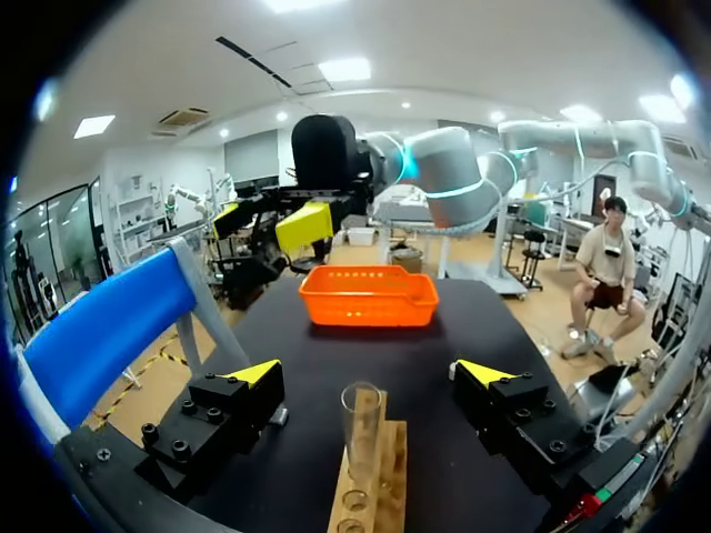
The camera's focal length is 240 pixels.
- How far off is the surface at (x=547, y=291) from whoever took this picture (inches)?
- approximately 85.8 in
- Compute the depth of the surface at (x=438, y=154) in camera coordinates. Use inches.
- approximately 11.4 in
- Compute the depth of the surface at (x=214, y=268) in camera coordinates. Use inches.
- approximately 100.3 in
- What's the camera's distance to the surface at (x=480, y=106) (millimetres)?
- approximately 2959 mm
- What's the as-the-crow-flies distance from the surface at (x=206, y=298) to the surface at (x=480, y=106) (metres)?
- approximately 4.633 m
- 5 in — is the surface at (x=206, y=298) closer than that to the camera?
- no
